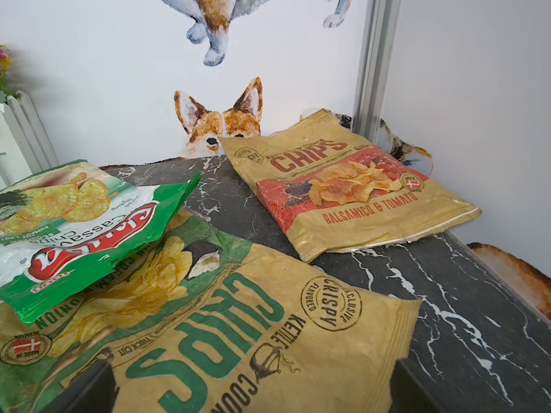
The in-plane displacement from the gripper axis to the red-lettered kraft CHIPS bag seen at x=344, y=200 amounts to 10 centimeters to the right and 5 centimeters down.
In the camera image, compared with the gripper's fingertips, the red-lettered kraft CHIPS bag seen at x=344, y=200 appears higher.
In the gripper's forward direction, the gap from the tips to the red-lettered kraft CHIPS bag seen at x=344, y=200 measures 24 centimeters.
